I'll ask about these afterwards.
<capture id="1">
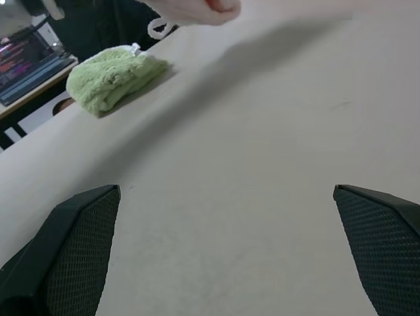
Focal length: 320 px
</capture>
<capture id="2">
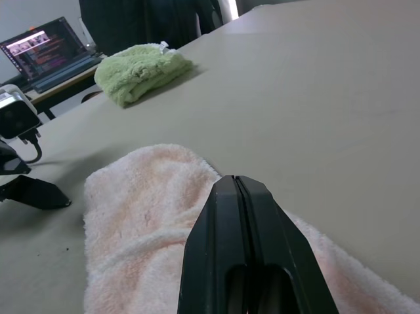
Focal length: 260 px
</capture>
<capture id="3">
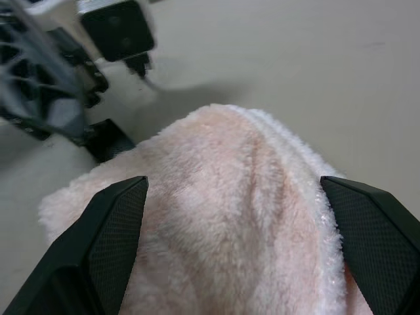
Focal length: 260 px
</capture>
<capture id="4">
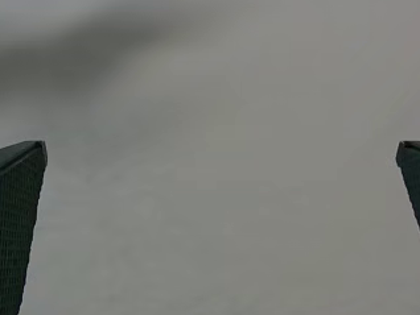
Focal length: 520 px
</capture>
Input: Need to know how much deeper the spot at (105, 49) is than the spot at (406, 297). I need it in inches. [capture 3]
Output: Around 4 inches
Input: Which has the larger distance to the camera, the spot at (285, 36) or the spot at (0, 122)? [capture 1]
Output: The spot at (0, 122)
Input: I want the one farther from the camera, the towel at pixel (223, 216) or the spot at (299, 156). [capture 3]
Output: The spot at (299, 156)
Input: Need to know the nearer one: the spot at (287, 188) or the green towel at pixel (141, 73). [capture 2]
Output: The spot at (287, 188)
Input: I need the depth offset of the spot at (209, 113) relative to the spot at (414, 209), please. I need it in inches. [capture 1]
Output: Around 11 inches
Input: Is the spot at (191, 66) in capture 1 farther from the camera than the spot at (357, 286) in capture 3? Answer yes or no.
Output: Yes
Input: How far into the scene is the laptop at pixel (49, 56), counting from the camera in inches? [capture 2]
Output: Around 47 inches
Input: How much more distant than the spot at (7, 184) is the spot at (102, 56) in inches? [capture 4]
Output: Around 8 inches
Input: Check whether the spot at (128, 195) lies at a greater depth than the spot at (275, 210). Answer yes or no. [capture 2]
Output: Yes
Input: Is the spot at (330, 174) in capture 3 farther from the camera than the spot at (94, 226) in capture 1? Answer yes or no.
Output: Yes
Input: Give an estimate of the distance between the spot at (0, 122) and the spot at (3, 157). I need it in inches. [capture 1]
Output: Around 25 inches
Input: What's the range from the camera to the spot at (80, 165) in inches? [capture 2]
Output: Around 12 inches
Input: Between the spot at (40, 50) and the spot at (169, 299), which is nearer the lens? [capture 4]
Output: The spot at (169, 299)
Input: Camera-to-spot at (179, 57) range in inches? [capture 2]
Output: Around 17 inches
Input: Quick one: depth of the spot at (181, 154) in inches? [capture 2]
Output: Around 9 inches
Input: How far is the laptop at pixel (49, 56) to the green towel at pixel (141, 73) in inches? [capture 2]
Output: Around 42 inches
